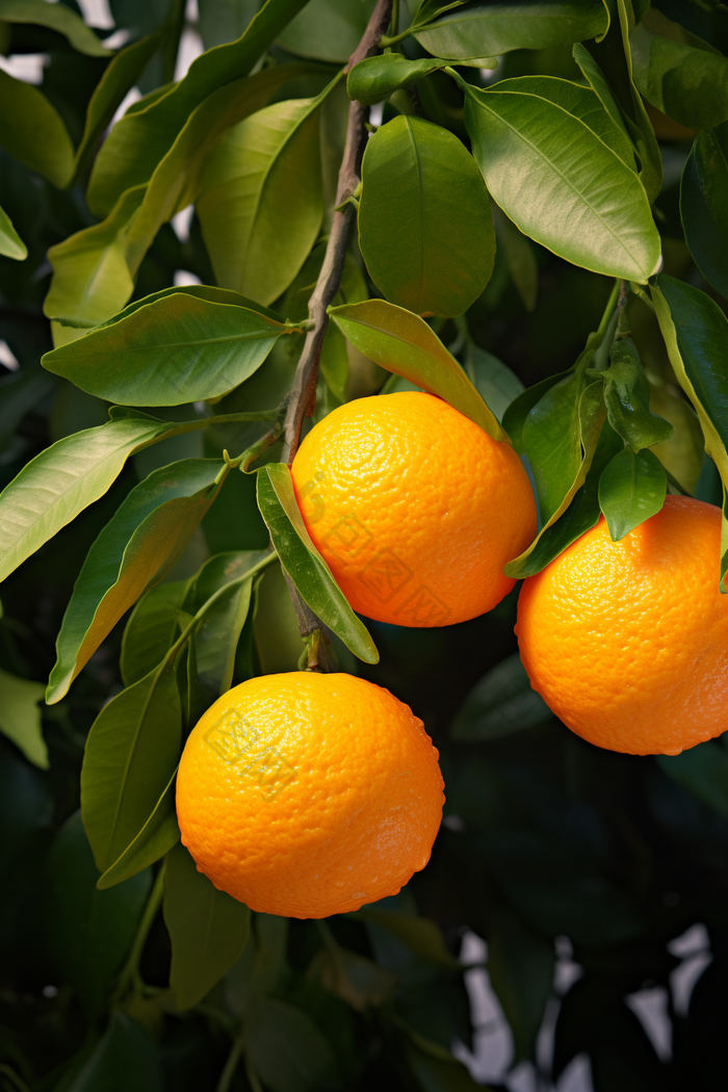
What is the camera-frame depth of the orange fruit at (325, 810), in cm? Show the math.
Edge pixels: (176, 795), (443, 795)
Actual size across the view ~ 6.7 cm
Size in pixels = 443 - 176 = 267 px
Focal length ~ 3470 px
Depth = focal length * actual size / size in pixels = 3470 * 6.7 / 267 = 87.1 cm
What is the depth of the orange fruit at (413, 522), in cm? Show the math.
Edge pixels: (298, 507), (535, 507)
Actual size across the view ~ 6.0 cm
Size in pixels = 535 - 298 = 237 px
Depth = focal length * actual size / size in pixels = 3470 * 6.0 / 237 = 87.8 cm
